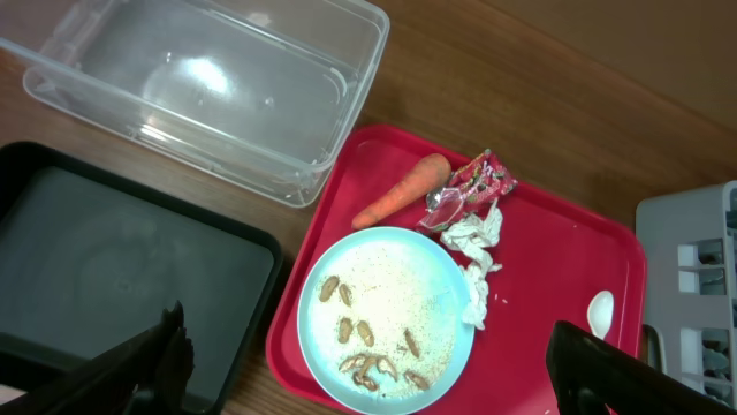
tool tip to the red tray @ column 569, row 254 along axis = 319 mm
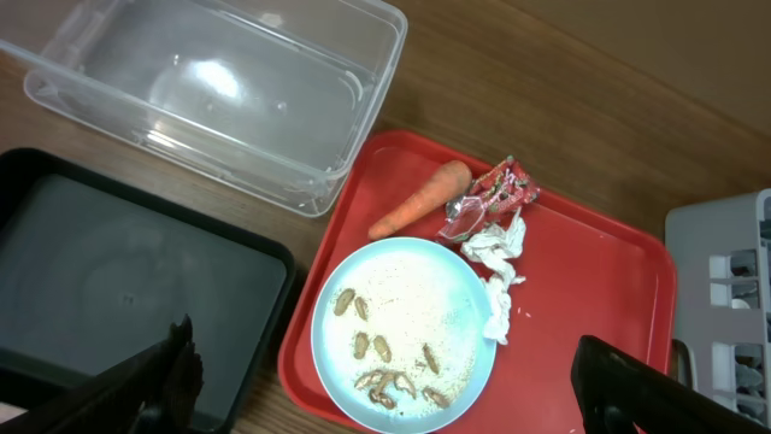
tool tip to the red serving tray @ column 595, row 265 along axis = 319 mm
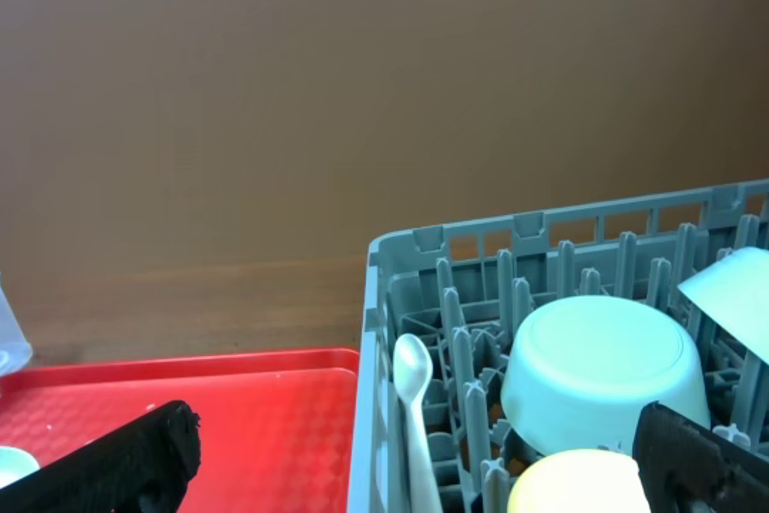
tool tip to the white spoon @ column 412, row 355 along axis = 198 mm
